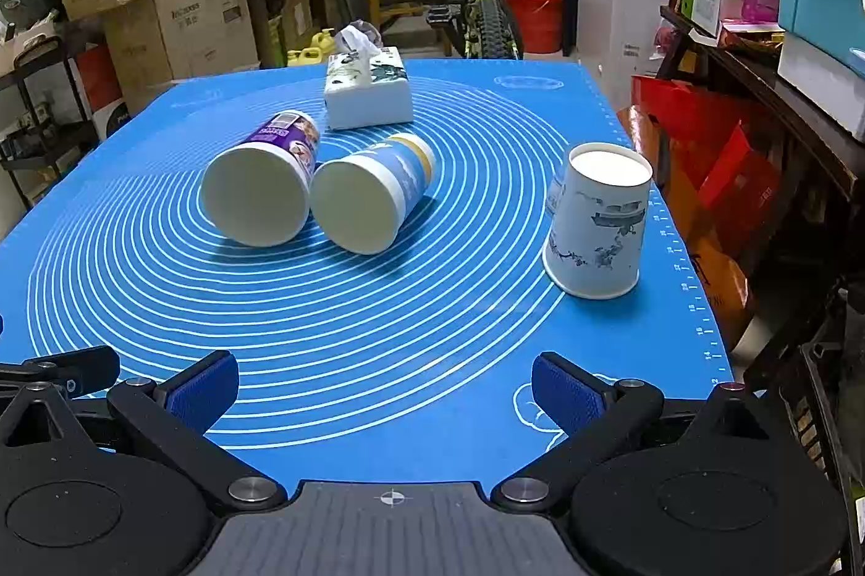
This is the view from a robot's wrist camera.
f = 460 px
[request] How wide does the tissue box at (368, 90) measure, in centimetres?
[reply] 8.7 cm
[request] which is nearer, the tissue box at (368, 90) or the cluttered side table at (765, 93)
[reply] the tissue box
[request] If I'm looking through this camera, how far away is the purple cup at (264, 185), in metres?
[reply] 0.312 m
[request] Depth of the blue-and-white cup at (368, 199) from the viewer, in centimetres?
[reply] 29.6 cm
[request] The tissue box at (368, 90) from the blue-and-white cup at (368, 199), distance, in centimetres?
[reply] 20.8 cm
